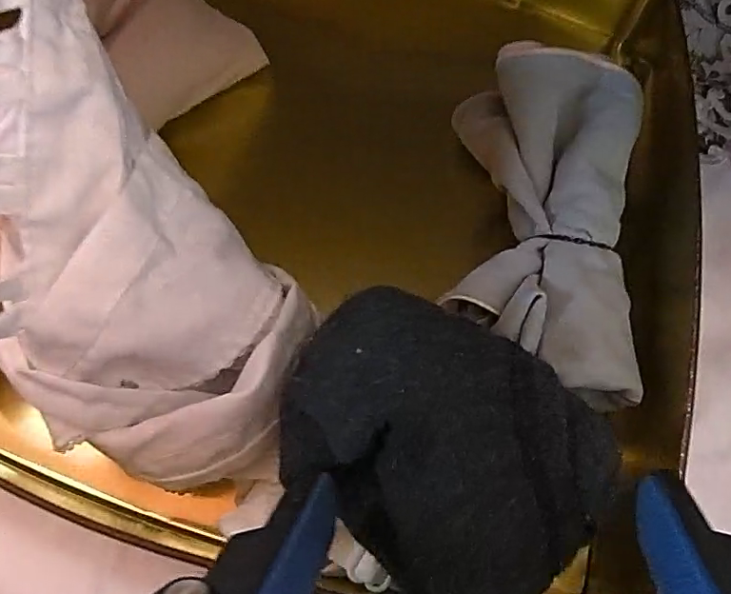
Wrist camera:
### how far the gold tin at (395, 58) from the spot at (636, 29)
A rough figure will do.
About 13cm.

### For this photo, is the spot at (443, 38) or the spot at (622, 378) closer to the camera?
The spot at (622, 378).

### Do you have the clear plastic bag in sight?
No.

